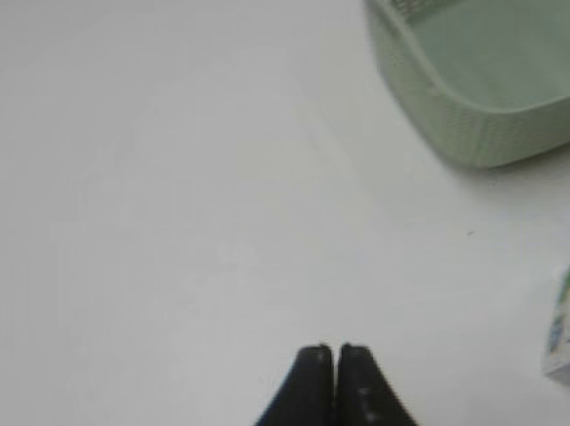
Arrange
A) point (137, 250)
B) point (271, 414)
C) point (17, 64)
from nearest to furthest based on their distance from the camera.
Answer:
point (271, 414) → point (137, 250) → point (17, 64)

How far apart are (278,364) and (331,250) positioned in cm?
7.3

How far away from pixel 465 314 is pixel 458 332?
11 millimetres

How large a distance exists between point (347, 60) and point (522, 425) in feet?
0.830

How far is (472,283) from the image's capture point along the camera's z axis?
364 millimetres

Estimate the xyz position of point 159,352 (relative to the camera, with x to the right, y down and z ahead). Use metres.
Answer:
(-0.070, 0.079, 0.365)

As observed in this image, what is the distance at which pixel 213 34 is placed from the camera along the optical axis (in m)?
0.453

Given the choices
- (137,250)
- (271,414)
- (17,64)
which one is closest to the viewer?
(271,414)

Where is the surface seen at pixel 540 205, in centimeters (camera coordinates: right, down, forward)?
(15.5, -0.5, 38.0)

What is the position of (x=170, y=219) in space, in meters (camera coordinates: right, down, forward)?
(-0.070, 0.004, 0.398)

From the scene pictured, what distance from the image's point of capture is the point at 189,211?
39.9 centimetres

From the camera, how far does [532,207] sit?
0.380m

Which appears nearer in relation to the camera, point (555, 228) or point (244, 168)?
point (555, 228)

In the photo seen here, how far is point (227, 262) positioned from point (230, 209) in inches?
1.37

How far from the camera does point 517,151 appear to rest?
1.143 ft

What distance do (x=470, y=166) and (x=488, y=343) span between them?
11.2cm

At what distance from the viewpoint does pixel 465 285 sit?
0.364 m

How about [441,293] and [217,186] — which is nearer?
[441,293]

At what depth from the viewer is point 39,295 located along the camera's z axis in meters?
0.386

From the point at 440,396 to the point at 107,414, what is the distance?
0.593ft

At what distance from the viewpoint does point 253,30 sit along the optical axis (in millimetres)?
451

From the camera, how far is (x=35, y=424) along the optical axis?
35.7 centimetres

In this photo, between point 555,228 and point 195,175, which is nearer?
point 555,228
